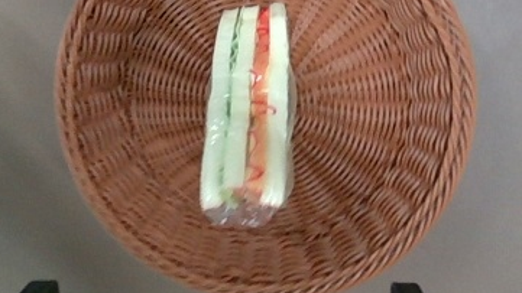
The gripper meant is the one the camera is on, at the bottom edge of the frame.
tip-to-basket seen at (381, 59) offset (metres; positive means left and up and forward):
[-0.095, 0.048, 0.263]
